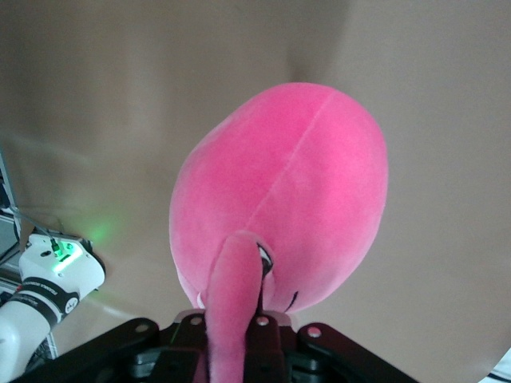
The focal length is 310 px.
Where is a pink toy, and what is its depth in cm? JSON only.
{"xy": [283, 183], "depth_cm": 17.0}
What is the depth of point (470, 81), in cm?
41.8
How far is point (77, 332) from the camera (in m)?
1.06
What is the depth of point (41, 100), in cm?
60.0
